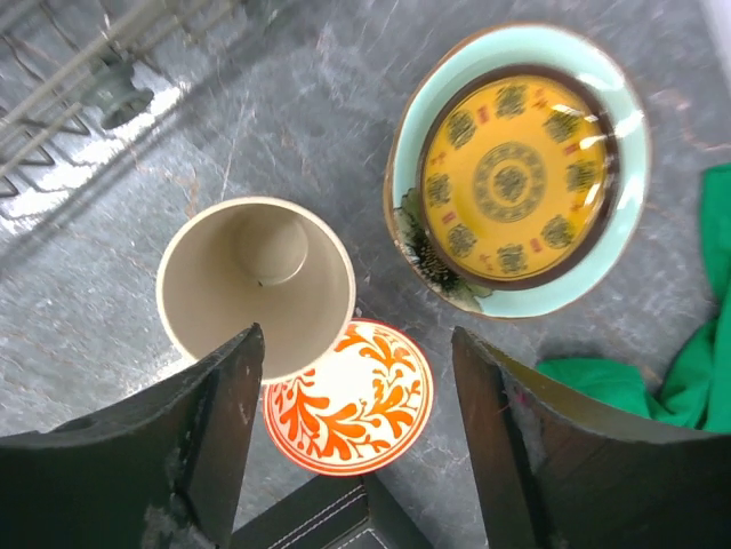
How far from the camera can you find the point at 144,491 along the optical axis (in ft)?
0.223

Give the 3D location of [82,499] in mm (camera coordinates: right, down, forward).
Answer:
(-35, 28, 55)

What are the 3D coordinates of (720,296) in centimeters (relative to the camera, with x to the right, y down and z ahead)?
(31.8, 1.9, 39.4)

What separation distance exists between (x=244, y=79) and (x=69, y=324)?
0.209 m

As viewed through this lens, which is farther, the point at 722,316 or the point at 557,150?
the point at 722,316

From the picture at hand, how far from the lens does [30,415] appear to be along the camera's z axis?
32.1 centimetres

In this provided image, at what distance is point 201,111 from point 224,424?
0.816ft

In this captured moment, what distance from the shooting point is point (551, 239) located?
12.97 inches

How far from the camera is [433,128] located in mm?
289

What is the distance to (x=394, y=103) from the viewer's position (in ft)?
1.032

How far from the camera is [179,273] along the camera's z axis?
7.94 inches

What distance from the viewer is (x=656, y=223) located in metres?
0.374

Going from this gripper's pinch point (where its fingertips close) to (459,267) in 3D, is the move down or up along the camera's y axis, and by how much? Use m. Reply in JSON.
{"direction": "up", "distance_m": 0.027}

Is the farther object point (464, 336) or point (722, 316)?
point (722, 316)

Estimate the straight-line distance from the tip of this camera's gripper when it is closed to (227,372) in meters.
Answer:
0.051

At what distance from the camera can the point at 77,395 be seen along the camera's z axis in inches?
12.75

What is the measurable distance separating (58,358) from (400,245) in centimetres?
25.6

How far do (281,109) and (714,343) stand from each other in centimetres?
41.6

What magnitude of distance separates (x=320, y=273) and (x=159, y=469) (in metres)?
0.213

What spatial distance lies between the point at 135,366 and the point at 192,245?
0.173 meters

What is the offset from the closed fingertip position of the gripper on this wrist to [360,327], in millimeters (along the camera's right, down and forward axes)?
(0, 16, 171)

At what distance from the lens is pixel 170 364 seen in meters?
0.330

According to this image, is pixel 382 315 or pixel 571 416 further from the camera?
pixel 382 315

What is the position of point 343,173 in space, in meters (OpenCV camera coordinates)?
(-0.014, -0.073, 0.320)

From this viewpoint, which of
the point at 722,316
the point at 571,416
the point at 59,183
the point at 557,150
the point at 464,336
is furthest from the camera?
the point at 722,316

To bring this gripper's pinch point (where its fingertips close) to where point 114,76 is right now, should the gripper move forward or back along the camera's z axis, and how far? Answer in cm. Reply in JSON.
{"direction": "forward", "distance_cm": 5.2}

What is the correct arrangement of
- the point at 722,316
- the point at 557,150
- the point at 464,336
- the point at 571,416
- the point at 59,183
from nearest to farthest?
the point at 571,416
the point at 464,336
the point at 59,183
the point at 557,150
the point at 722,316
